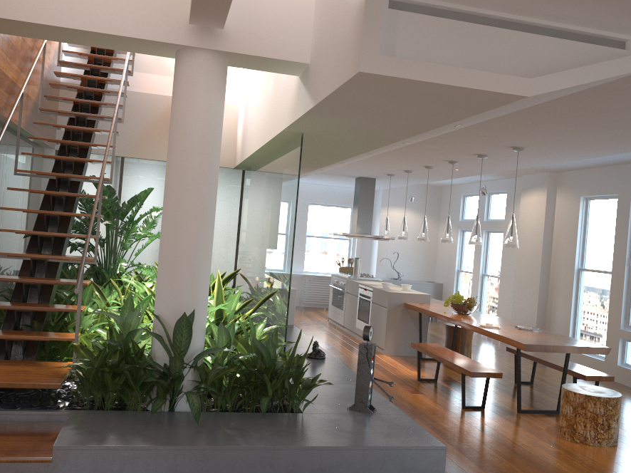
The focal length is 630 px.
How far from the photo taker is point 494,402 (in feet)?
20.5

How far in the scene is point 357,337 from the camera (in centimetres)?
948

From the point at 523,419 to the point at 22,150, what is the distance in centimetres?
555

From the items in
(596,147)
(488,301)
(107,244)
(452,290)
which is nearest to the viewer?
(596,147)

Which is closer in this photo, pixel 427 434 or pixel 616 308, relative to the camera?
pixel 427 434

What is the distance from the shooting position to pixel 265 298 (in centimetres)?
498

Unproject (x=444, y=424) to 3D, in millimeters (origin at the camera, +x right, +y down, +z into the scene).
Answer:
(1080, 1583, 5317)

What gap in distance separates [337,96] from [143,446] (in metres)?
2.09

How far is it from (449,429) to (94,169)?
5.25 m

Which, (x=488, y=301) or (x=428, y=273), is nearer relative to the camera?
(x=488, y=301)

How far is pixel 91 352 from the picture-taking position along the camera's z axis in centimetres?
385

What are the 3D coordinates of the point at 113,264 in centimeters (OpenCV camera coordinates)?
(-226, 32, 709)

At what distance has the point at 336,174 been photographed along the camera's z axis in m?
10.4

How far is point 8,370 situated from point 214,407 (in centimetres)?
127

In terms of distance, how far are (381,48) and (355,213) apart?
7621mm

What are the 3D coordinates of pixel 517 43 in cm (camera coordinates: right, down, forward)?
(103, -98, 322)

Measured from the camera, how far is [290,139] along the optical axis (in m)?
5.20

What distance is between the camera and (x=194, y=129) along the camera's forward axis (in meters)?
3.84

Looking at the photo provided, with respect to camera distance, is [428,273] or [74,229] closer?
[74,229]

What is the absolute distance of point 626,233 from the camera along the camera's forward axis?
7814 mm

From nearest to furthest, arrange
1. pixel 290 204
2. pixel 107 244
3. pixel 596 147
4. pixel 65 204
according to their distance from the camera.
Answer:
pixel 290 204
pixel 65 204
pixel 596 147
pixel 107 244

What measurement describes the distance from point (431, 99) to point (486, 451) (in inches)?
110

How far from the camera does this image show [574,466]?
4.54 metres
